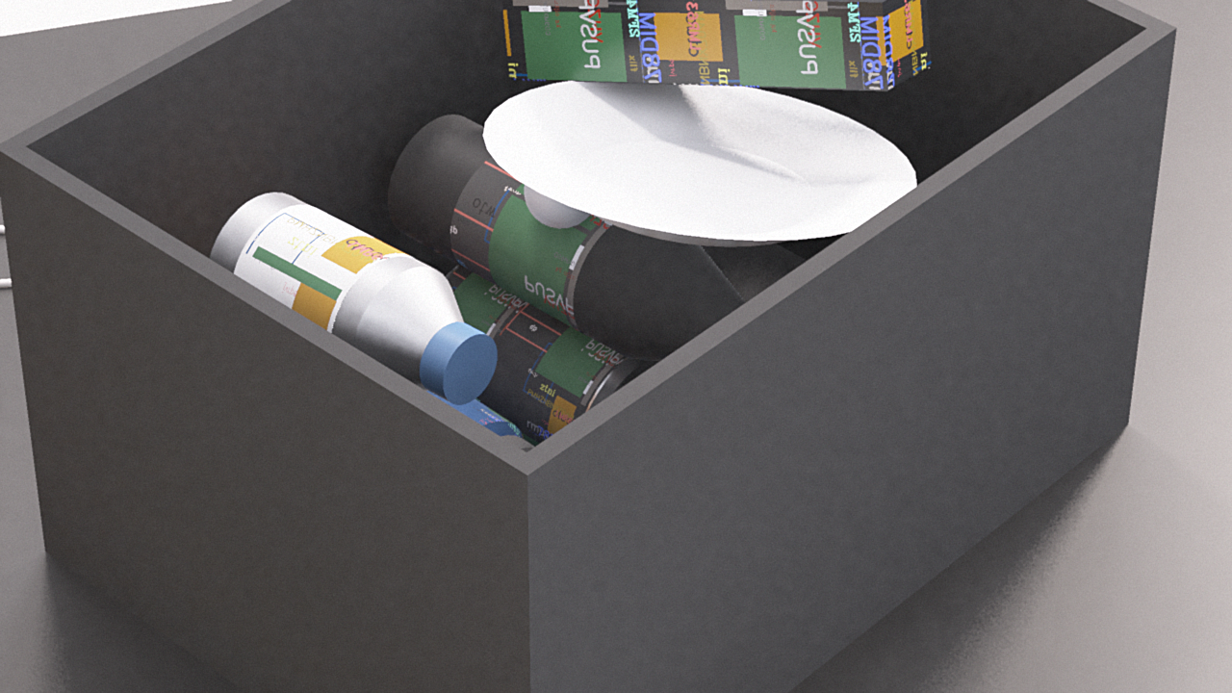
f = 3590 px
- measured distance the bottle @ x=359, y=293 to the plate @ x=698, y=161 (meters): 0.2
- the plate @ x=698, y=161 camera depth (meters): 1.6
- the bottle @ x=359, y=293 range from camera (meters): 1.4
